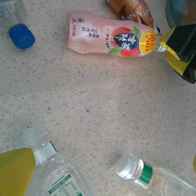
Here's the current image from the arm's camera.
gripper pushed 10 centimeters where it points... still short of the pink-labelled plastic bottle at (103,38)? Yes.
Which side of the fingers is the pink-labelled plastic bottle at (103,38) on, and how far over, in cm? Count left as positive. 1.9
